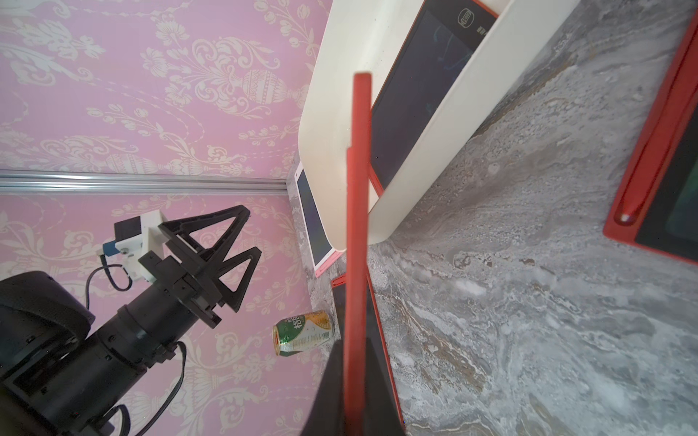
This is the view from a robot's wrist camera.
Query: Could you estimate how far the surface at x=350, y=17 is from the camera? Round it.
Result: Estimated at 34 cm.
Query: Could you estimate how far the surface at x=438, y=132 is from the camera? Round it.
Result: Estimated at 21 cm.
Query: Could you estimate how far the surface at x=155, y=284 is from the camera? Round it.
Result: Estimated at 24 cm.
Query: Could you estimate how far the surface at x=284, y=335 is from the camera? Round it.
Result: Estimated at 47 cm.
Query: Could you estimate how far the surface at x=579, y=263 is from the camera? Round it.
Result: Estimated at 18 cm.
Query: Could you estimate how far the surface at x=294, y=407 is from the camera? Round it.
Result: Estimated at 57 cm.
